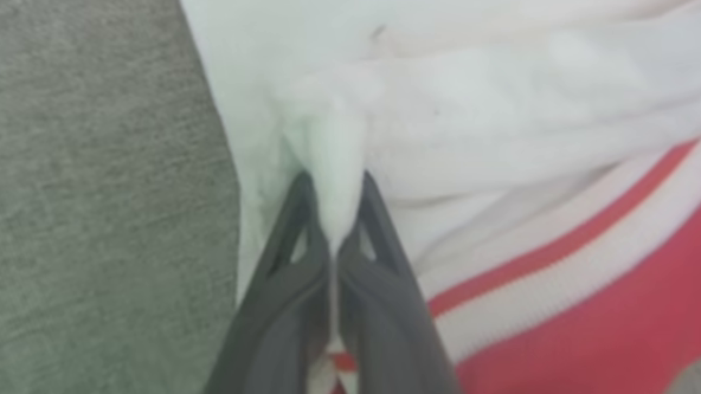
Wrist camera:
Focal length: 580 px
What's the 3D distance the point at column 451, row 302 to the point at column 551, row 213?
Options: 1.1 in | 0.1 in | 0.5 in | 0.2 in
1.1 in

which one closer to camera, the point at column 269, row 301 or the point at column 551, row 213?
Options: the point at column 269, row 301 | the point at column 551, row 213
the point at column 269, row 301

Can you estimate how far the point at column 263, row 325 is from the point at column 645, row 131?
Options: 3.5 in | 2.0 in | 6.1 in | 1.1 in
3.5 in

Is the gap between the camera and the point at column 349, row 252 smaller than 6.9 in?
Options: Yes | No
Yes

I want to know how far the point at column 349, row 252 is from the point at column 269, row 301.
0.6 in

The point at column 263, row 325 — depth?
Options: 2.9 in | 9.2 in | 5.1 in
2.9 in

Depth reading at the point at column 23, row 279?
Options: 3.7 in | 7.6 in | 1.8 in | 15.3 in
3.7 in

For this image, determine the depth of the point at column 451, row 302.
Options: 4.4 in | 2.1 in
4.4 in

